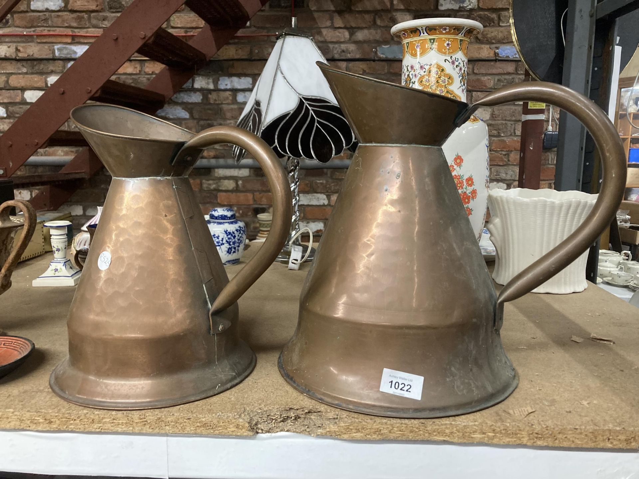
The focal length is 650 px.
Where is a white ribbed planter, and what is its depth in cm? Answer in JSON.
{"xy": [536, 232], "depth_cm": 97.8}
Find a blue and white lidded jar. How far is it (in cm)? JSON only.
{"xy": [227, 234], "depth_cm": 118.1}
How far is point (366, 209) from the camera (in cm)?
68.9
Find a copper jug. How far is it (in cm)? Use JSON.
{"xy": [419, 262], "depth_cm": 66.8}
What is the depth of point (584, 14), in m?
1.072
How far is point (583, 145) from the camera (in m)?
1.134
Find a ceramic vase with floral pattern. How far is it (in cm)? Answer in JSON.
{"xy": [450, 79], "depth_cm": 102.6}
